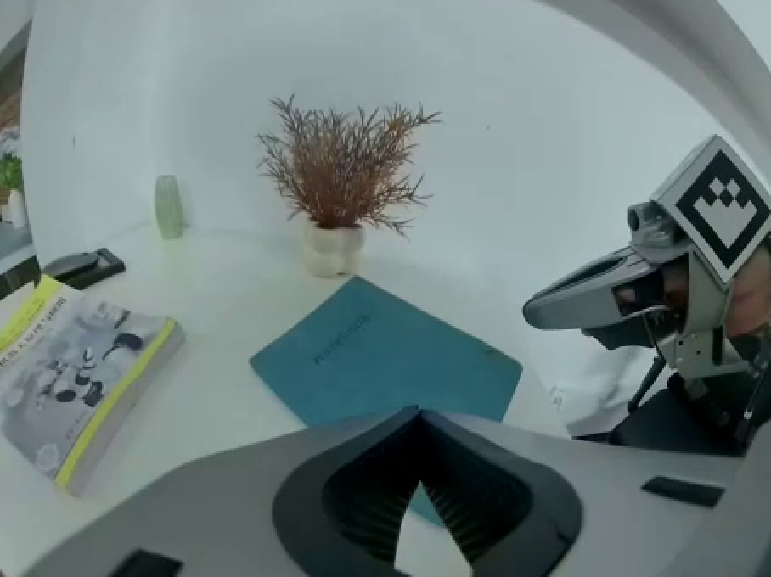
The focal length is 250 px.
**how wide would u say the white pot near (332, 252) is
Answer in centimeters. Use a full sentence.**
The white pot near (332, 252) is roughly 8.9 centimetres across.

